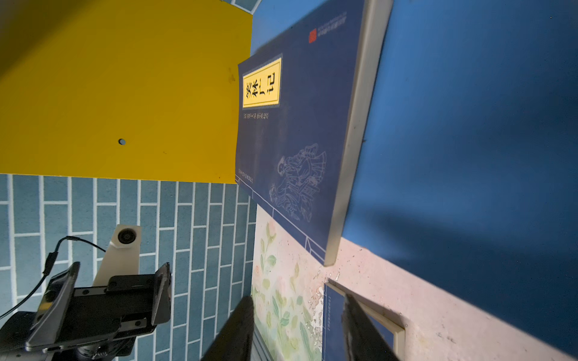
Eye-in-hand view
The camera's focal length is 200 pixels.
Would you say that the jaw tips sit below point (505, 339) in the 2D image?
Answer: no
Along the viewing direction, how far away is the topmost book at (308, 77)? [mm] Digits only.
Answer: 131
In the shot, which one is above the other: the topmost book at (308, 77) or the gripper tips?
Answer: the topmost book at (308, 77)
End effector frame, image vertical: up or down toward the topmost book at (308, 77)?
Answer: up
